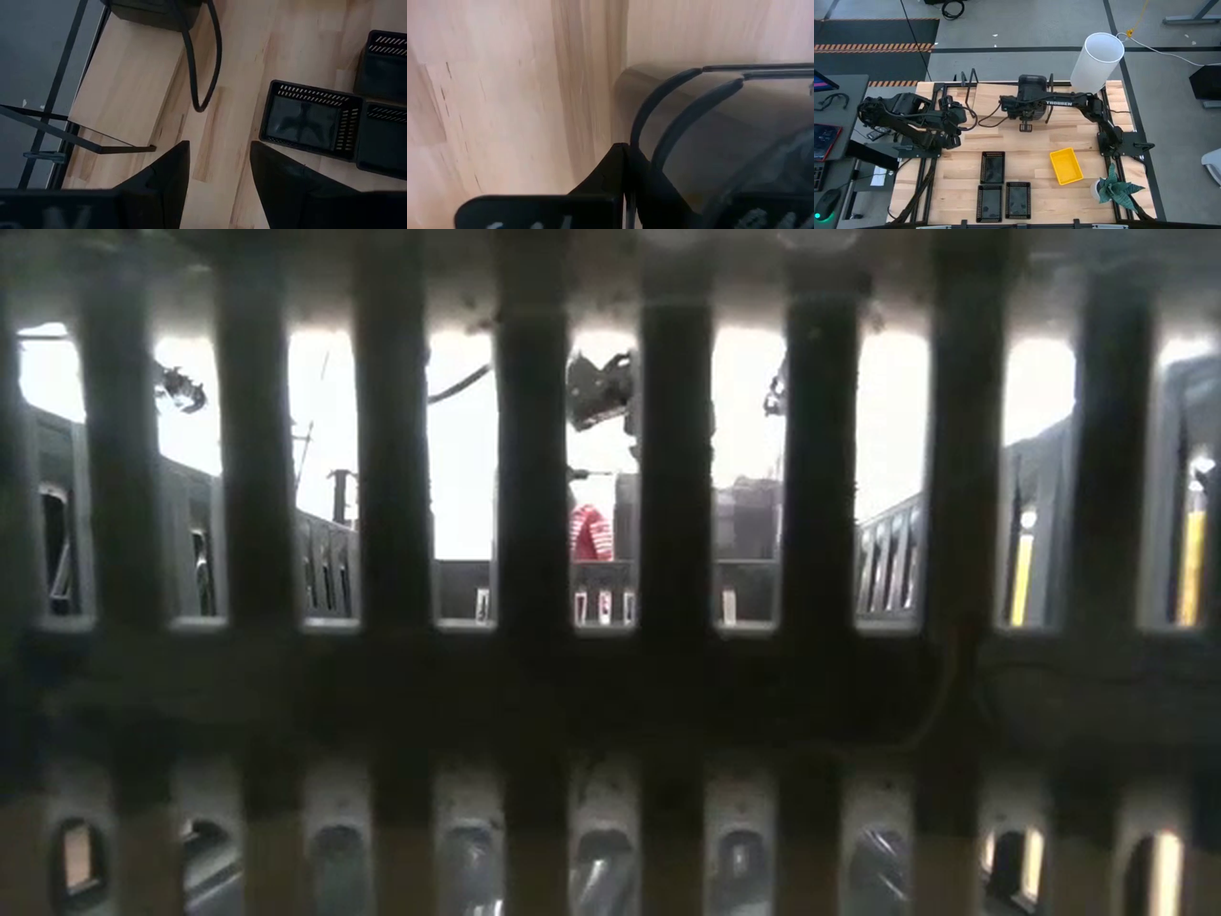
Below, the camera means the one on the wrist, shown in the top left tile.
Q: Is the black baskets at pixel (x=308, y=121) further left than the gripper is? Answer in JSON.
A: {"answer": false}
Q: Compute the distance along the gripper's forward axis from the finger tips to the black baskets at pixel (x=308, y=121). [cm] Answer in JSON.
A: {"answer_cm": 27.6}
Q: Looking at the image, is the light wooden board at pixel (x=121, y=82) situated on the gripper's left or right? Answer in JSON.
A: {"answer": "left"}
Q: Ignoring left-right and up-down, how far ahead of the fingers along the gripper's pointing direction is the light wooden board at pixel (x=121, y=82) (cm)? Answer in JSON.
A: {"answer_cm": 33.1}
